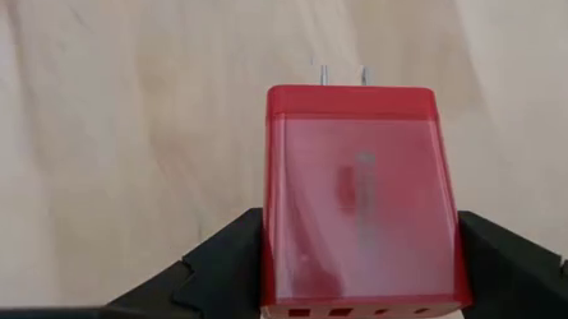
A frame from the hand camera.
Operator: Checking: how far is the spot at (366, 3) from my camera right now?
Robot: ~0.175 metres
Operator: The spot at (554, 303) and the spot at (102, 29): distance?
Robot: ~0.189 metres
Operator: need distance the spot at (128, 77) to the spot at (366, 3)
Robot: ~0.107 metres
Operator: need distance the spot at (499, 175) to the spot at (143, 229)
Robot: ~0.146 metres
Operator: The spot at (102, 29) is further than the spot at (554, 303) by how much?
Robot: ~0.124 metres
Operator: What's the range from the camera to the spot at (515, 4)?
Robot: ~0.169 metres
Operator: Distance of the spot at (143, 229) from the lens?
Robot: ~0.172 metres
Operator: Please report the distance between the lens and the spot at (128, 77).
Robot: ~0.181 metres
